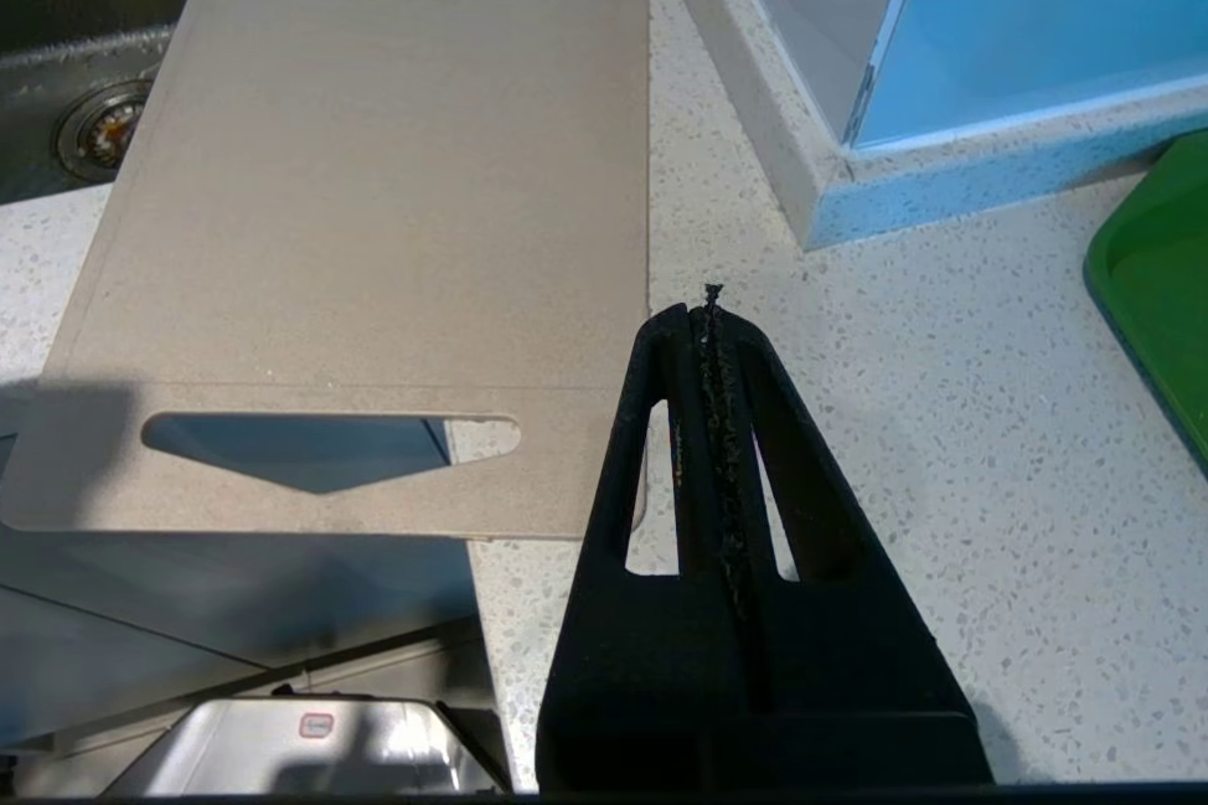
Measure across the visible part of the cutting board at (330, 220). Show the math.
Physical size ~ 25.2 cm
Endpoints: (105, 217), (647, 226)
Size in the image = sqrt((647 - 105)**2 + (226 - 217)**2) = 542 px
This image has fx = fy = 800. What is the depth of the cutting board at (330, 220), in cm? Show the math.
Distance = focal length * physical size / size in the image = 800 * 25.2 / 542 = 37.2 cm
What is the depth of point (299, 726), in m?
0.838
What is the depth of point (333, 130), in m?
0.387
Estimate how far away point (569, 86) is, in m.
0.398
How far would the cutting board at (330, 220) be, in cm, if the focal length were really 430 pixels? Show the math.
Distance = focal length * physical size / size in the image = 430 * 25.2 / 542 = 20.0 cm
